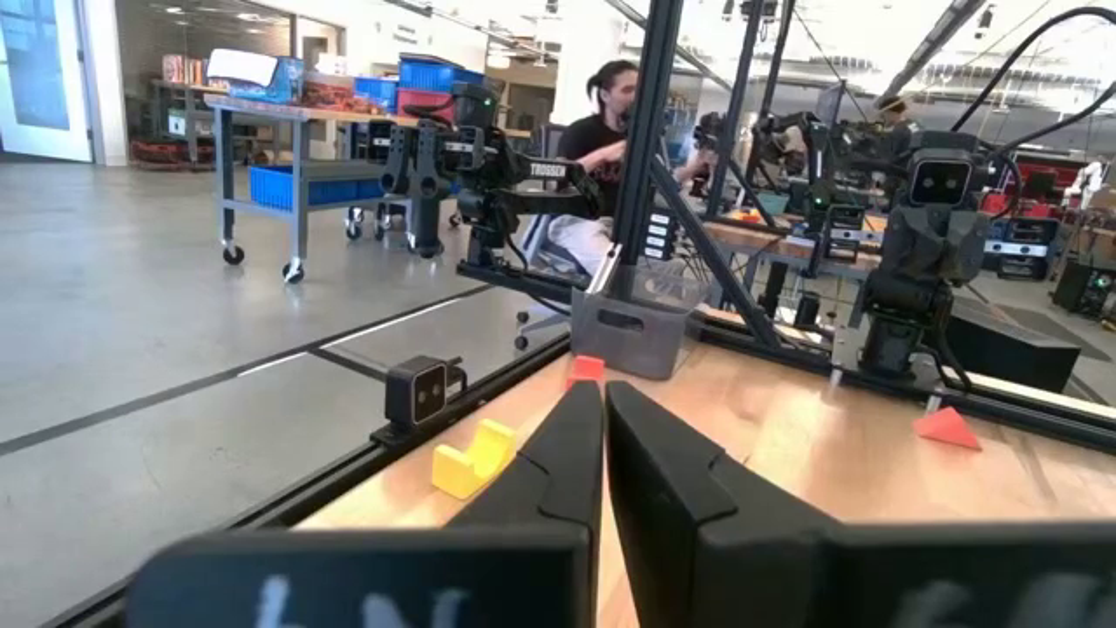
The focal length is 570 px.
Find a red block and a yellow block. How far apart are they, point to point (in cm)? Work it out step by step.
Red block: at (944, 426), depth ≈ 59.7 cm
Yellow block: at (466, 470), depth ≈ 39.4 cm
Difference in the image plane ≈ 47.4 cm
Depth difference = 59.7 − 39.4 = 20.3 cm
Distance = √(difference in the image plane² + depth difference²) = √(47.4² + 20.3²) = 51.6 cm
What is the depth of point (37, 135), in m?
5.03
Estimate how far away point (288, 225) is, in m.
4.63
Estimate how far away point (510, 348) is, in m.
2.87
